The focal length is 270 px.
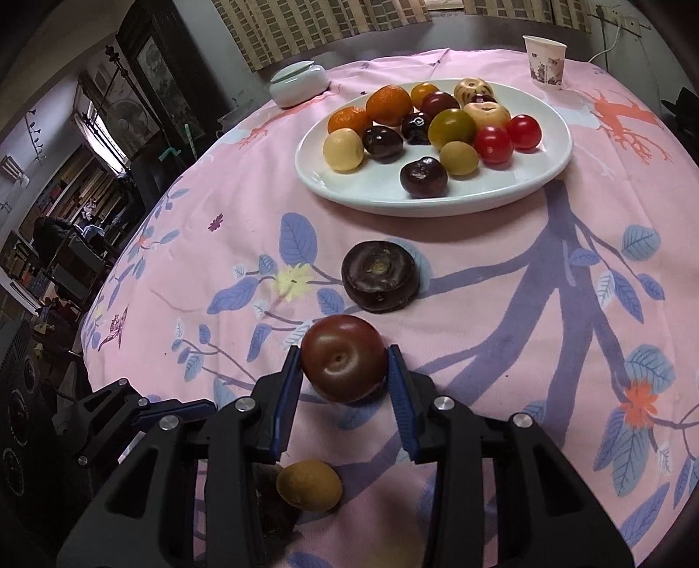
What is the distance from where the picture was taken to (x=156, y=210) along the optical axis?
410mm

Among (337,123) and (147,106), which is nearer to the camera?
(337,123)

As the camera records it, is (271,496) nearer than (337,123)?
Yes

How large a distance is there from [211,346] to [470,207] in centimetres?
19.6

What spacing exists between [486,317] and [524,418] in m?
0.067

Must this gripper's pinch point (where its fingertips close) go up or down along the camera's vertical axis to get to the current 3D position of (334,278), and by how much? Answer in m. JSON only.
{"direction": "up", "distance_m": 0.041}

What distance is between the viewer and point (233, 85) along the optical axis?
1.214 meters

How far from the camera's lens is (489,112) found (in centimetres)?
17.1

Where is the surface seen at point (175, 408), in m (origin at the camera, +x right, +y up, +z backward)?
(-0.103, -0.074, -0.126)

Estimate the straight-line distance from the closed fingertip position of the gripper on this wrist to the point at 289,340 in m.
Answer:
0.045

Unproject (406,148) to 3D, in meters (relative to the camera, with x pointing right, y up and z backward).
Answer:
(0.056, 0.128, -0.223)

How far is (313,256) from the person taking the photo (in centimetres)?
19.2

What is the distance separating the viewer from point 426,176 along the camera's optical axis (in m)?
0.161

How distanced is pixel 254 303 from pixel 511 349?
0.165 metres

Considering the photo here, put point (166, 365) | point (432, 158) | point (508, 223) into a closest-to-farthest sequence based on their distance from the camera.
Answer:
point (508, 223), point (432, 158), point (166, 365)

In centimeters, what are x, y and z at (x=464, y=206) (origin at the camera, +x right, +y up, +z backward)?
(6.4, 4.3, -13.2)

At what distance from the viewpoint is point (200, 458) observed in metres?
0.061

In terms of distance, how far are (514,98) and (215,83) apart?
178.0cm

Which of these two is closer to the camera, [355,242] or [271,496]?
[271,496]

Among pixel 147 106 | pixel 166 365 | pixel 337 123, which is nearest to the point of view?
pixel 166 365

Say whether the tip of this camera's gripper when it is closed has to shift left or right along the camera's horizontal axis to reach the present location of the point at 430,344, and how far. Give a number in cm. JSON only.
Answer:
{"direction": "right", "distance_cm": 4.1}

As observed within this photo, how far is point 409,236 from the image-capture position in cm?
17.0

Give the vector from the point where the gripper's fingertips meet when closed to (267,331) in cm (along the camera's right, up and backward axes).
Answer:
(-5.2, 0.7, -3.7)

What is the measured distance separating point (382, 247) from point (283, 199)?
0.480 ft

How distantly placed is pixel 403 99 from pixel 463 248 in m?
0.158

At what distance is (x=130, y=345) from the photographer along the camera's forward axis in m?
0.221

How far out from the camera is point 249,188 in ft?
0.982
